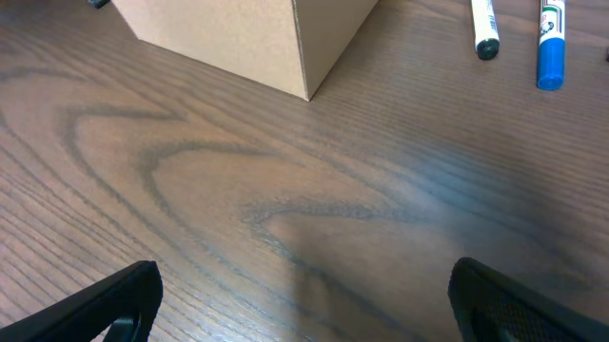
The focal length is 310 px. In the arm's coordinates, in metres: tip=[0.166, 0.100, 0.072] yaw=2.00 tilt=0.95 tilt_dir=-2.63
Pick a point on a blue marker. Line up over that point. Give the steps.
Blue marker: pixel (550, 62)
Going straight down, the gripper lands at: (320, 310)
Gap right in the image ≈ 0.169 m
Gap up in the image ≈ 0.157 m
Image right, in the arm's axes = (cos(yaw), sin(yaw)) = (cos(2.00), sin(2.00)) = (-0.416, 0.909)
Image up, in the arm's axes = (-sin(yaw), cos(yaw)) = (-0.909, -0.416)
Move = gap right · image right + gap up · image up = 0.169 · (-0.416, 0.909) + 0.157 · (-0.909, -0.416) = (-0.213, 0.088) m
Goal = tip + move = (0.166, 0.100) + (-0.213, 0.088) = (-0.047, 0.188) m
Length of the move = √((-0.213)² + 0.088²) = 0.230 m
Lined up to begin with (within 0.02 m)? 0.230 ≥ 0.02, so no
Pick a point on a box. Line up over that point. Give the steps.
Box: pixel (276, 41)
Going straight down, the gripper lands at: (320, 310)
Gap right in the image ≈ -0.019 m
Gap up in the image ≈ 0.153 m
Image right, in the arm's axes = (cos(yaw), sin(yaw)) = (cos(2.00), sin(2.00)) = (-0.416, 0.909)
Image up, in the arm's axes = (-sin(yaw), cos(yaw)) = (-0.909, -0.416)
Move = gap right · image right + gap up · image up = -0.019 · (-0.416, 0.909) + 0.153 · (-0.909, -0.416) = (-0.131, -0.081) m
Goal = tip + move = (0.166, 0.100) + (-0.131, -0.081) = (0.035, 0.019) m
Length of the move = √((-0.131)² + (-0.081)²) = 0.154 m
Lined up to begin with (within 0.02 m)? 0.154 ≥ 0.02, so no
